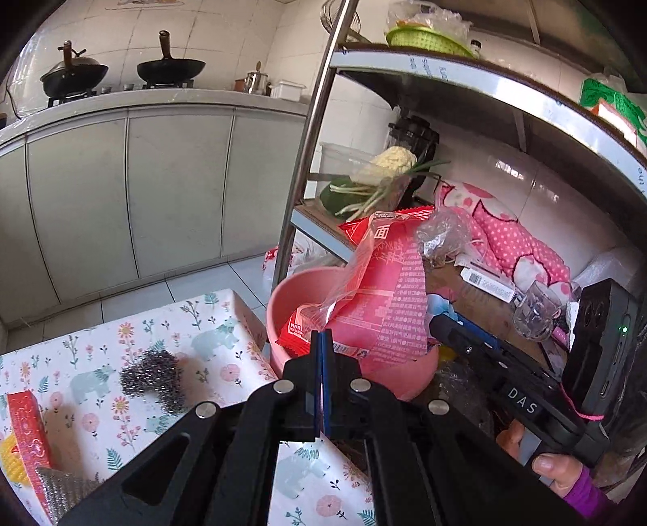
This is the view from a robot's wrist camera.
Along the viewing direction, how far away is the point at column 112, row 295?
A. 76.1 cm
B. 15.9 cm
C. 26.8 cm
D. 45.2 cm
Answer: A
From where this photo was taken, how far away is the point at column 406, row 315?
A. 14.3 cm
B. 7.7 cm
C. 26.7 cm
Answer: A
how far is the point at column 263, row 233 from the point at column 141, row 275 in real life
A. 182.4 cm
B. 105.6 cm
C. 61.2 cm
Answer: C
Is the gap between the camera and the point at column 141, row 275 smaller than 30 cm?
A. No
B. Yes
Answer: A
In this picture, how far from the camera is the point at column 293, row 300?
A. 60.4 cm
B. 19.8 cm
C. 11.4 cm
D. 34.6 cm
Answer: D
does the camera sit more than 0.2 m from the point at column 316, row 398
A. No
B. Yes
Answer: A
